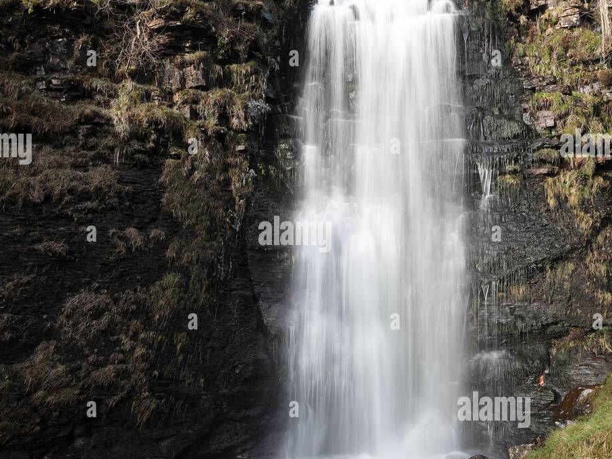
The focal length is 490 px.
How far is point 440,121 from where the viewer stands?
595 inches

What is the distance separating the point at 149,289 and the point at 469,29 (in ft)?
43.3

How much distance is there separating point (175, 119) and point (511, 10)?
11.8 meters

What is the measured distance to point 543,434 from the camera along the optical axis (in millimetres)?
11145

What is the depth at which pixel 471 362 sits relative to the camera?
12.4 metres

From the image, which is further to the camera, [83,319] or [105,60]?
[105,60]

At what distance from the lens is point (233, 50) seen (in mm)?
14932

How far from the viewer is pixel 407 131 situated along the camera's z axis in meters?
15.1

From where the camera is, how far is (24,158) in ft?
38.0

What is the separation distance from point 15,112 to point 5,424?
24.1 feet

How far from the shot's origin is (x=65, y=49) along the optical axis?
13.8 m

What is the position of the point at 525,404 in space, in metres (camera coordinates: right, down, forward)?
(5.42, 4.35, 11.89)

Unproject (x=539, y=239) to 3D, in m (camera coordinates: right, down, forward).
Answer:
(6.18, 0.29, 13.09)

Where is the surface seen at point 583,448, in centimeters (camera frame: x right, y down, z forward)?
(397, 314, 684)

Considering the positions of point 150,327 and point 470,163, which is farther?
point 470,163

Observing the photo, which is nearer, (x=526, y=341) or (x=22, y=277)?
(x=22, y=277)

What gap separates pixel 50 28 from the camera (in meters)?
13.9

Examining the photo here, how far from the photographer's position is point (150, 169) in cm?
1231

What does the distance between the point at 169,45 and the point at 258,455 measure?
1144 centimetres

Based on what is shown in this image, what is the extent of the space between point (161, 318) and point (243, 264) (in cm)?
248

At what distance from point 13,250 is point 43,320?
173 cm
